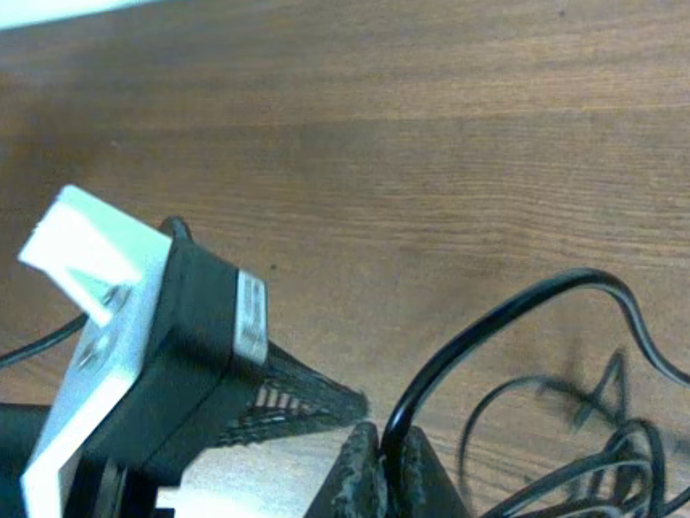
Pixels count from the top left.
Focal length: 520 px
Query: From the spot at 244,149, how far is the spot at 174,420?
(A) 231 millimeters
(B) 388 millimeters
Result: B
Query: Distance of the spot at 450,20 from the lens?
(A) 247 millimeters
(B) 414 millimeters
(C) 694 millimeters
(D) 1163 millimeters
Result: B
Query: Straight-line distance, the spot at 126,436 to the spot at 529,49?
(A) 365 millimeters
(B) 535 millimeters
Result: A
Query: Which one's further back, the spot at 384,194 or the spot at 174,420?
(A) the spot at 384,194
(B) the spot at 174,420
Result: A
